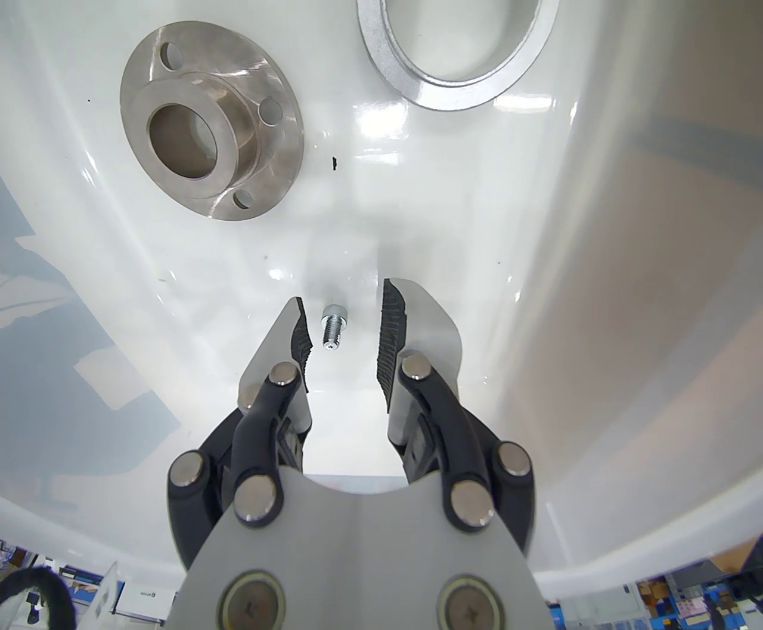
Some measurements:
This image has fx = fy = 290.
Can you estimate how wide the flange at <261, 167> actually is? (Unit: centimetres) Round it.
5 cm.
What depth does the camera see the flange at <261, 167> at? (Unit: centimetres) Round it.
9 cm.
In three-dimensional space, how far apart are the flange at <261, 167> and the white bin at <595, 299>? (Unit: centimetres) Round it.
12 cm.
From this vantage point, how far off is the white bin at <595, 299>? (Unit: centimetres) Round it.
10 cm.
